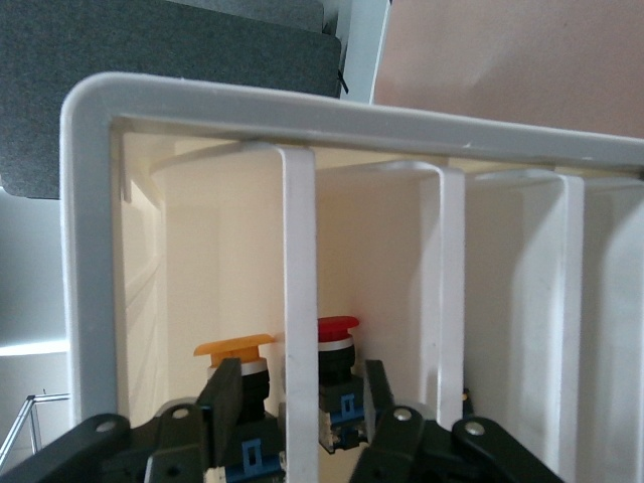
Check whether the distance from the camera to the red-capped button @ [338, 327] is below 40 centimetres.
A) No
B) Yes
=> B
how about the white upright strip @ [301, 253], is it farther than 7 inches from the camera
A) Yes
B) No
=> B
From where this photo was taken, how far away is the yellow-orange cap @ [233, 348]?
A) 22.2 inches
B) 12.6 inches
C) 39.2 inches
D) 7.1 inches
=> D
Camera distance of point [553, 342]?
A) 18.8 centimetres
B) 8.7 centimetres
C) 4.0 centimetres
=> A
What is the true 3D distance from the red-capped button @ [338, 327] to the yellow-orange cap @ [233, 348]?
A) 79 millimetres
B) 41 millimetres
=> A
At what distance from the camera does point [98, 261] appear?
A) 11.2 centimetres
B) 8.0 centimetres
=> A
